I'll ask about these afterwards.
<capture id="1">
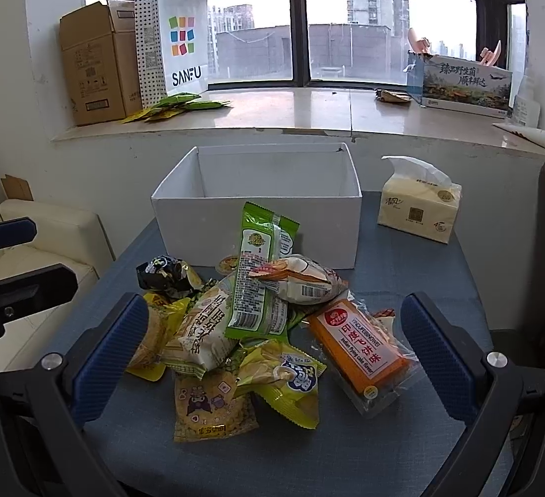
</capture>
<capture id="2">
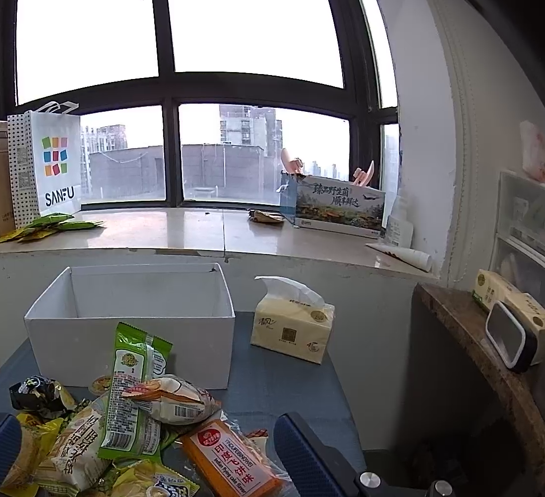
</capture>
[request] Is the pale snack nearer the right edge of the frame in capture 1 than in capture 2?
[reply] yes
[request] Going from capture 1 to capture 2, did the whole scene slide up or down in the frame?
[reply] down
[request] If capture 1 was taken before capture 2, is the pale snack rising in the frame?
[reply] no
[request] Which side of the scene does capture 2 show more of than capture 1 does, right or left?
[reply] right
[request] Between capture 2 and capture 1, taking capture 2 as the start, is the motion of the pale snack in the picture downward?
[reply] no
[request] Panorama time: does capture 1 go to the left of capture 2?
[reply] yes
